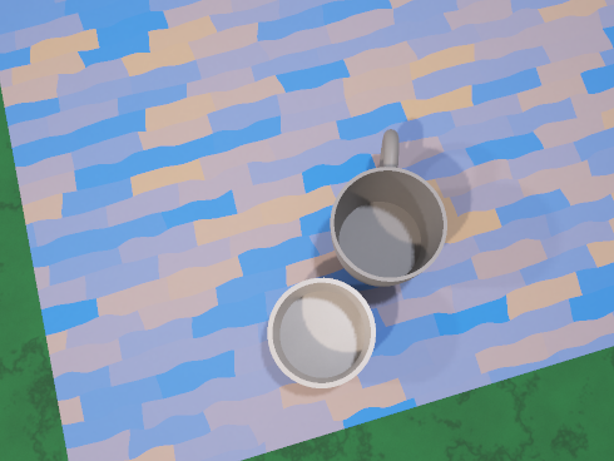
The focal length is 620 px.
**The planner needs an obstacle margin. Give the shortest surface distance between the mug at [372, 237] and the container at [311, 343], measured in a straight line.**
around 0.3 in

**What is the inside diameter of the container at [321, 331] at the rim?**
around 2.5 in

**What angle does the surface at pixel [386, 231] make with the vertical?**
around 90 deg

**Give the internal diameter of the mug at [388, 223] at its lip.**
around 2.7 in

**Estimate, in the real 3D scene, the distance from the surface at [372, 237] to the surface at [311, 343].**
around 3.5 in

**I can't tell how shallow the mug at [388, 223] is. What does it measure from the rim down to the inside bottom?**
around 2.7 in

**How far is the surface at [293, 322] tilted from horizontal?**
around 0 deg

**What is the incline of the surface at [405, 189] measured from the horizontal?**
around 87 deg

